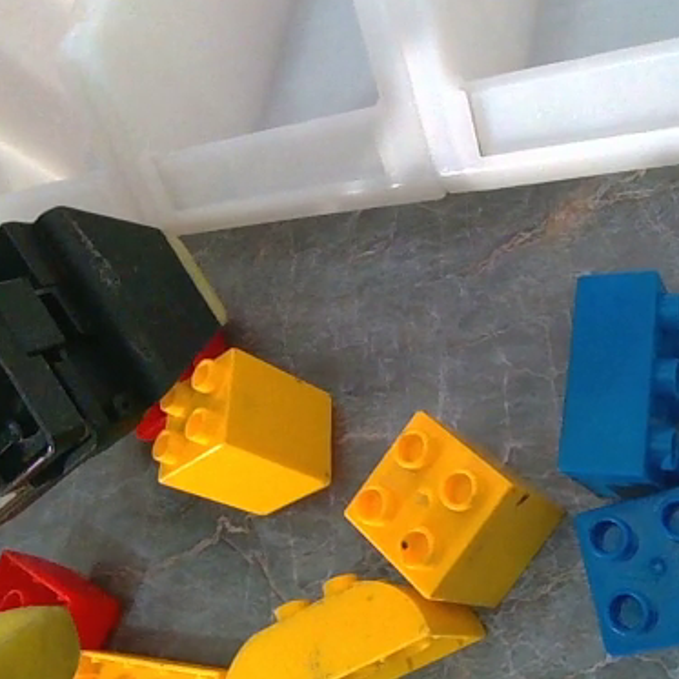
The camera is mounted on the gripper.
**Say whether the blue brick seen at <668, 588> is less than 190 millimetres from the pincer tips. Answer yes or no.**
Yes.

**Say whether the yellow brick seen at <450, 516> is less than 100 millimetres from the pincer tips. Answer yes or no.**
Yes.

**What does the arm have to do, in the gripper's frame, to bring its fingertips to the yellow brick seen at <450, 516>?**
Right 3 millimetres, then down 25 millimetres, then forward 60 millimetres.

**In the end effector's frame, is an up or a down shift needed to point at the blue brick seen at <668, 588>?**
Down.

